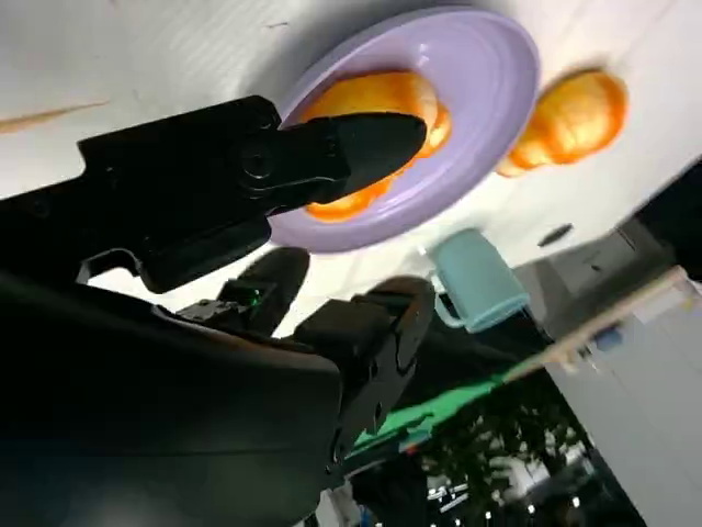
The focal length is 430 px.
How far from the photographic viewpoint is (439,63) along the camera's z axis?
0.236 meters

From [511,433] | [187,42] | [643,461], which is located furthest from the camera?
[511,433]

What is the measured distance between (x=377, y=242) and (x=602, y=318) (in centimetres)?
169.4

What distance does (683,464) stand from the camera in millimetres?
1783

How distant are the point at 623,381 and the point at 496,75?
2130 mm

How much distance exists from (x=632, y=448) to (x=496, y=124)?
2.247m

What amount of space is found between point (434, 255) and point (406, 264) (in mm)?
34

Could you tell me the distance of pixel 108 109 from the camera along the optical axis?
185 mm

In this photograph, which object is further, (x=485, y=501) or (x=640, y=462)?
(x=485, y=501)

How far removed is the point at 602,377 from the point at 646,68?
2.043 meters

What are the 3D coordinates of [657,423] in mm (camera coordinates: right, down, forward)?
(1322, 674, 1838)

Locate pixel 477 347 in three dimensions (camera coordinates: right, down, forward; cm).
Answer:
(29.6, 18.8, 101.2)

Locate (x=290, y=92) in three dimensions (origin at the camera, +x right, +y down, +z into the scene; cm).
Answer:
(-2.9, -8.3, 20.3)

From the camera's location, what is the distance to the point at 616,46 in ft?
0.988

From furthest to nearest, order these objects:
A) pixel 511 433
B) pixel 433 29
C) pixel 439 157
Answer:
pixel 511 433, pixel 439 157, pixel 433 29

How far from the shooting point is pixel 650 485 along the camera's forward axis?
191.3 centimetres

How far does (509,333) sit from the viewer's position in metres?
1.055

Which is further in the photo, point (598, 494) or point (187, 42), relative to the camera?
point (598, 494)

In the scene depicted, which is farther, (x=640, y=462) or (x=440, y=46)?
(x=640, y=462)

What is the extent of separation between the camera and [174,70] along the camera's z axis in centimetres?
18.3

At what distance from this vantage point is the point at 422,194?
34.1cm

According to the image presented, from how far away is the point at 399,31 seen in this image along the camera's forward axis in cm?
18.4

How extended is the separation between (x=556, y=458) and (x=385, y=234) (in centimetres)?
427.8
